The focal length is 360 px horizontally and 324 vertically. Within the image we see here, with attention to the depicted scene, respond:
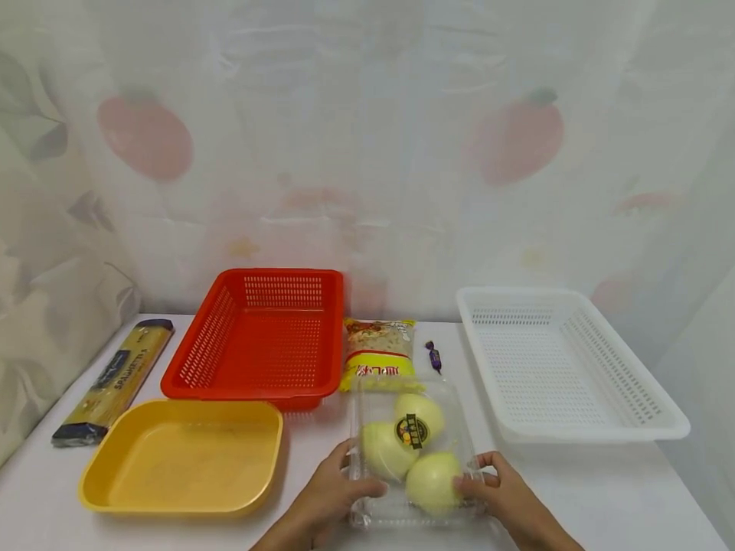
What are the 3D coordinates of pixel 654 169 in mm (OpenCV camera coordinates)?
(501, -205, 636)

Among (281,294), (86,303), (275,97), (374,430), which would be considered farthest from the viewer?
(281,294)

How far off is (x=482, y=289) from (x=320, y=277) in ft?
1.16

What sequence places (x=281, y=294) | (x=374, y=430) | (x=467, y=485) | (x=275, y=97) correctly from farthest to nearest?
(x=281, y=294), (x=275, y=97), (x=374, y=430), (x=467, y=485)

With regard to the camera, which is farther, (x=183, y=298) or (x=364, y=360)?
(x=183, y=298)

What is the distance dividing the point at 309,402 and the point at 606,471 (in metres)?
0.48

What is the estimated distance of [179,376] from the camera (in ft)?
1.85

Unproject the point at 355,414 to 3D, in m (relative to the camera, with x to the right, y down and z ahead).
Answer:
(-0.017, 0.230, 0.536)

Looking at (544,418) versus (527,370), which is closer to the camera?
(544,418)

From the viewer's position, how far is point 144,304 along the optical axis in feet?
2.83

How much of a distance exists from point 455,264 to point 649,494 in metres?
0.49

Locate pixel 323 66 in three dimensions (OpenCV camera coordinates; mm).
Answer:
(-66, -348, 539)

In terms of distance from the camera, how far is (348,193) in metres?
0.67

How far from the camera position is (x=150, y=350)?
69.5 centimetres

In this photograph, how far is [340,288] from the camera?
2.512 ft

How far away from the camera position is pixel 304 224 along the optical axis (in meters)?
0.72

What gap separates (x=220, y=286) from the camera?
29.49 inches

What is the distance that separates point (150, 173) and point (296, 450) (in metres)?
0.60

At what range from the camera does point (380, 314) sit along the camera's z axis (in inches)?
34.74

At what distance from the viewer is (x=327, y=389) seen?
0.54 metres

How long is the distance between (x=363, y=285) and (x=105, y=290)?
52.1cm

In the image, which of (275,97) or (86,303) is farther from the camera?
(86,303)

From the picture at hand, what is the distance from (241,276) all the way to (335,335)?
0.959 ft
